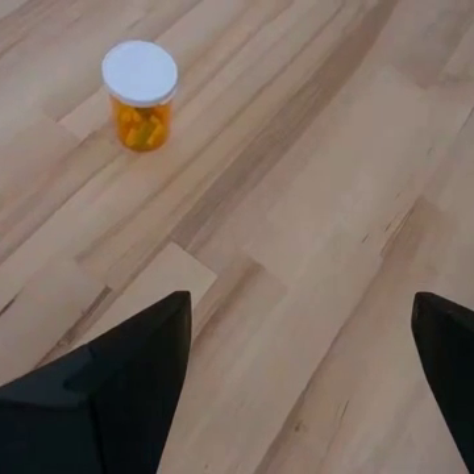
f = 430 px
Prompt: Find the true width of the white cap located at (140, 66). Answer in a sentence.
Response: The true width of the white cap located at (140, 66) is 44 mm.

Prompt: If I'm looking through this camera, how far away is the white cap located at (140, 66)? Answer in a sentence.
Response: The range from the camera to the white cap located at (140, 66) is 264 mm.

